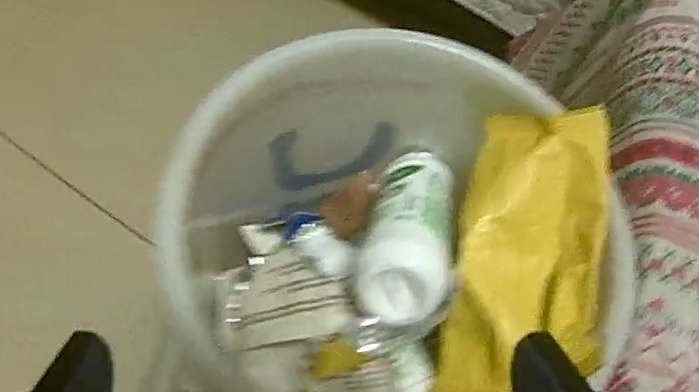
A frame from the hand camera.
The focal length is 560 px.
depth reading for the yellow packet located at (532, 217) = 8.1 in
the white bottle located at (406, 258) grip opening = 1.3 in
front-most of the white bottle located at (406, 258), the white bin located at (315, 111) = the white bottle
